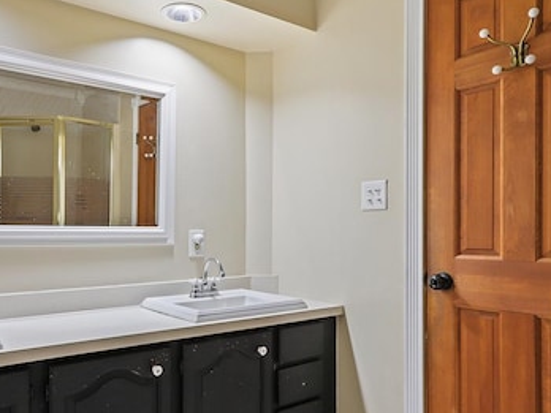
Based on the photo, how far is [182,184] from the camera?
234cm

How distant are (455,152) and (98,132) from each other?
1.44 m

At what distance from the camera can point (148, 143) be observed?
2239 mm

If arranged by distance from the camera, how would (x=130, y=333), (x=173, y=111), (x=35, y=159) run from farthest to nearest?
(x=173, y=111) > (x=35, y=159) > (x=130, y=333)

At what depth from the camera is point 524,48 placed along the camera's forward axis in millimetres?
1734

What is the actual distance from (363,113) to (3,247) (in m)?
1.59

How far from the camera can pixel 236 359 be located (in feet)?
6.11

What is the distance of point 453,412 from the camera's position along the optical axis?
6.11 feet

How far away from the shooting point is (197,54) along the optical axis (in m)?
2.43

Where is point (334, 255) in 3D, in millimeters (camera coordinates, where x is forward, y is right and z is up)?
(2283, 260, -228)

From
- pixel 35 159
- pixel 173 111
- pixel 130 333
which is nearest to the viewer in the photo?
pixel 130 333

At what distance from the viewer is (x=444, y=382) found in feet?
6.22

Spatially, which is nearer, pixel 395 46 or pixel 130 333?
pixel 130 333

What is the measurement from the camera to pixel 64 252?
1934 mm

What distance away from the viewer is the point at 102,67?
2081 mm

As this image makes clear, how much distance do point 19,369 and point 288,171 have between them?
5.20 feet

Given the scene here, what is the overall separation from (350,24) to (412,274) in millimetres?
1123

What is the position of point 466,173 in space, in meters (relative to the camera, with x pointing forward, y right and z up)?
(1.88, 0.67, 0.11)

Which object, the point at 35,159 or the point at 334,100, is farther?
the point at 334,100

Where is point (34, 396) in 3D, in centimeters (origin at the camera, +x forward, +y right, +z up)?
(135, -73, -57)

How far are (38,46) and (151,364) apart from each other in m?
1.35

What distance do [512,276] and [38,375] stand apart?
155cm
